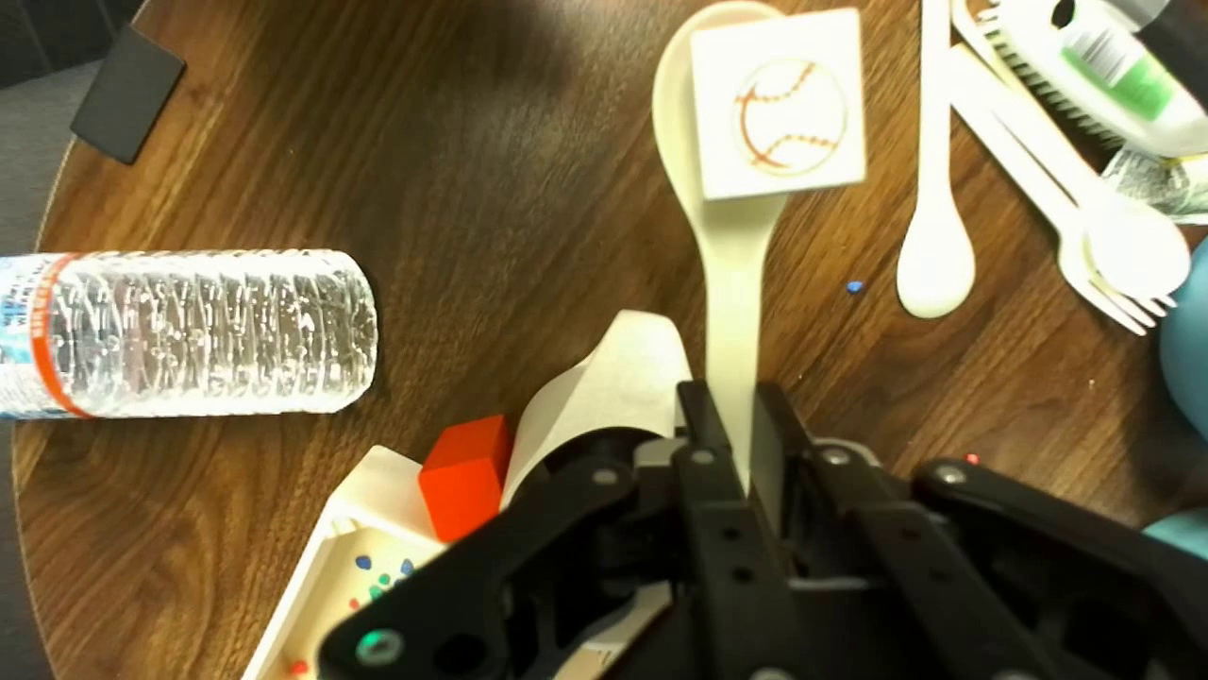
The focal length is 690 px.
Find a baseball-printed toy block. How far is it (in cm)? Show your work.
Location: (784, 104)
Opposite edges: (696, 113), (861, 96)
Size in pixels = √((861 − 696)² + (113 − 96)²) = 166 px
True size ≈ 3.0 cm
Distance from the camera = focal length × true size / size in pixels = 690 × 3.0 / 166 = 12.5 cm
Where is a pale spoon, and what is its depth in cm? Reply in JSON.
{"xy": [733, 283], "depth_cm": 15.3}
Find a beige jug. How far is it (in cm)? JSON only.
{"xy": [628, 373], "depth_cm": 23.5}
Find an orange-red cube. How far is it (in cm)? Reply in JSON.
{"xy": [461, 481], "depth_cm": 26.4}
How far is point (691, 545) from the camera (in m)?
0.10
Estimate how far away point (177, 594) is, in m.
0.33
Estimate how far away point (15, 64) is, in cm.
115.7
